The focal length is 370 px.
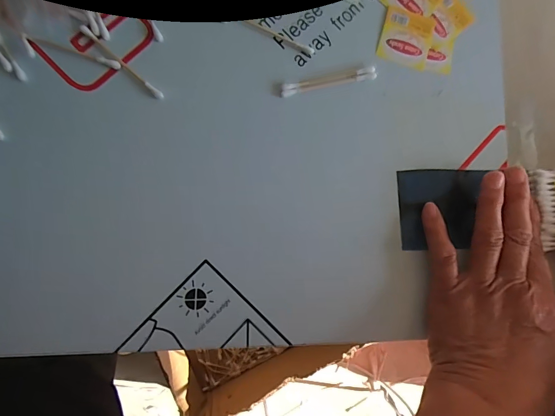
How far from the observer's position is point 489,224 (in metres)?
0.251

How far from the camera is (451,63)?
288 millimetres

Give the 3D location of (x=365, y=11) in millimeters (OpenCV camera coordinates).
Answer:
(67, -151, 282)

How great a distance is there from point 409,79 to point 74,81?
0.798ft

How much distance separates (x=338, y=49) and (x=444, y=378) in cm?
23.9

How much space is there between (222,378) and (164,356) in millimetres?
150

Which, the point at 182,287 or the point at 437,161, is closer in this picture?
the point at 182,287

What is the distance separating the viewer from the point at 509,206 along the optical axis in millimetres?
255

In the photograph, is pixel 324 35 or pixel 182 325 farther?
pixel 324 35

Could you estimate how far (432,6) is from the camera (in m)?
0.288

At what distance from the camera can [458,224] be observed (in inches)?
10.79

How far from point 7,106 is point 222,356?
1.788ft

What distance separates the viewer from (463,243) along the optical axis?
269 millimetres

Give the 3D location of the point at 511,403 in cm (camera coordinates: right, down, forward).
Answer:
(13.4, 11.2, 21.0)

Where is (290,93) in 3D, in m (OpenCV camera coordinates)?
(0.009, -0.084, 0.268)

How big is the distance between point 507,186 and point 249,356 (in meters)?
0.546

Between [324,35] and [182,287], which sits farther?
[324,35]

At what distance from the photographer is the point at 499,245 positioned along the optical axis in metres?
0.249

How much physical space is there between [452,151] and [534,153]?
66mm

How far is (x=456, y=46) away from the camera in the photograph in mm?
289

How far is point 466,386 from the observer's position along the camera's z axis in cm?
21.3
